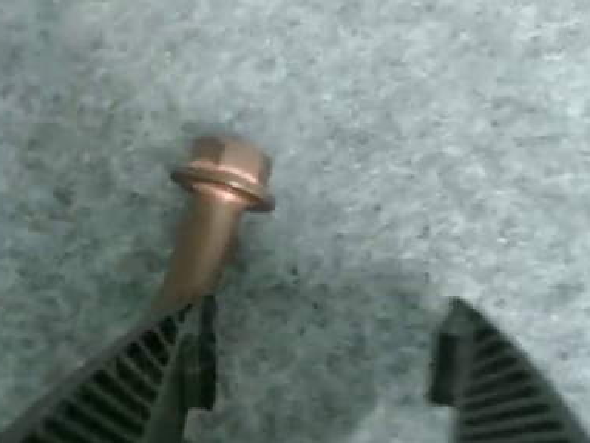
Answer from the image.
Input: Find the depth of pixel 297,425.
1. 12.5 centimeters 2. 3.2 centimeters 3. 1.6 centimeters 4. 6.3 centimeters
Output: 1
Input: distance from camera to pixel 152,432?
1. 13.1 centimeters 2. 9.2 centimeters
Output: 2
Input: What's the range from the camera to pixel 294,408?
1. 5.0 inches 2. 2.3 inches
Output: 1
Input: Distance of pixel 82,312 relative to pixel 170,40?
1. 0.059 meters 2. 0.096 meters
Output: 1
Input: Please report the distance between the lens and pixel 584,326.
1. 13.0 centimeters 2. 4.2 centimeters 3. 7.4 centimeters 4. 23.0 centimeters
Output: 1
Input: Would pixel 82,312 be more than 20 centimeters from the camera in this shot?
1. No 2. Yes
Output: 1
